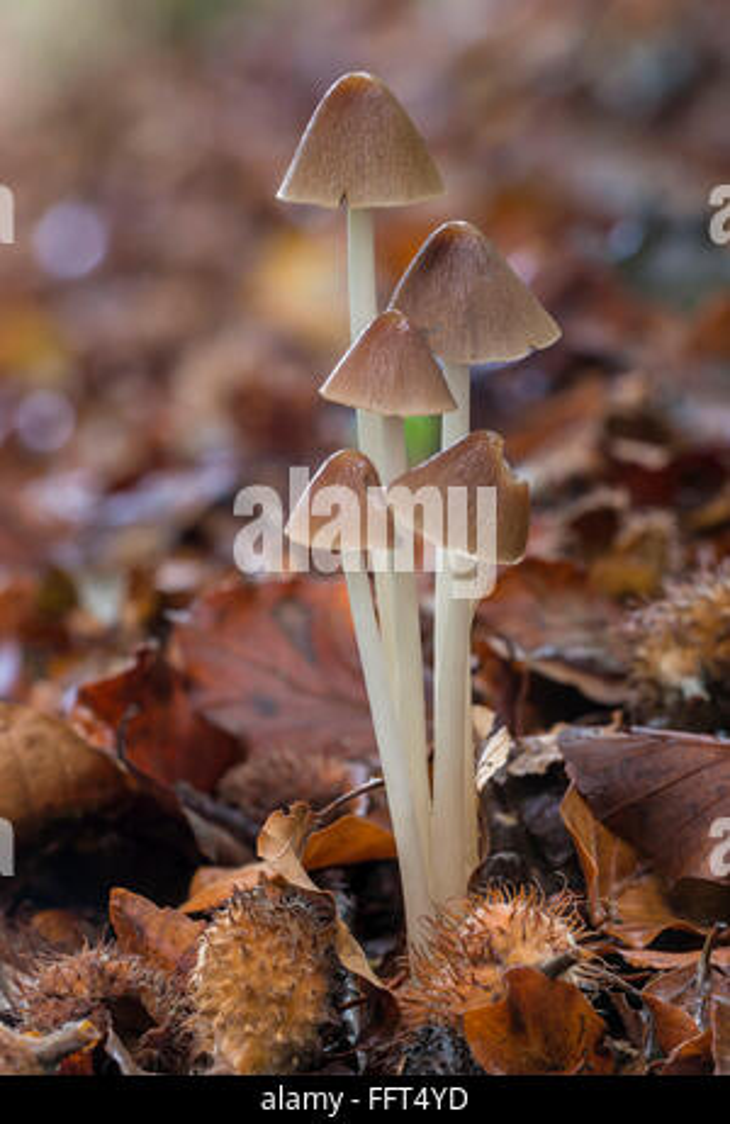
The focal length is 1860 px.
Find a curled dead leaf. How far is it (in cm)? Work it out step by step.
Location: (278, 665)
Endpoints: (195, 604), (373, 740)
Apparent span = √((373 − 195)² + (740 − 604)²) = 224 px
Real span ≈ 3.7 cm
Depth = focal length × real span ÷ apparent span = 1860 × 3.7 ÷ 224 = 30.7 cm
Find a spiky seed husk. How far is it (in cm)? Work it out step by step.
Location: (266, 981)
Endpoints: (244, 1074), (288, 886)
Apparent span = √((288 − 244)² + (1074 − 886)²) = 193 px
Real span ≈ 2.3 cm
Depth = focal length × real span ÷ apparent span = 1860 × 2.3 ÷ 193 = 22.2 cm
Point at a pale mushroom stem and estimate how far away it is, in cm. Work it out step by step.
Location: (388, 582)
Endpoints: (349, 208), (427, 869)
Apparent span = √((427 − 349)² + (869 − 208)²) = 666 px
Real span ≈ 8.8 cm
Depth = focal length × real span ÷ apparent span = 1860 × 8.8 ÷ 666 = 24.6 cm
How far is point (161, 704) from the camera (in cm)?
29.6
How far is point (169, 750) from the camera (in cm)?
29.2
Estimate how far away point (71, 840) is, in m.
0.275
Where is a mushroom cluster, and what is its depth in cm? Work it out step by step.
Location: (388, 490)
Endpoints: (366, 74), (417, 942)
Apparent span = √((417 − 366)² + (942 − 74)²) = 869 px
Real span ≈ 11.1 cm
Depth = focal length × real span ÷ apparent span = 1860 × 11.1 ÷ 869 = 23.8 cm
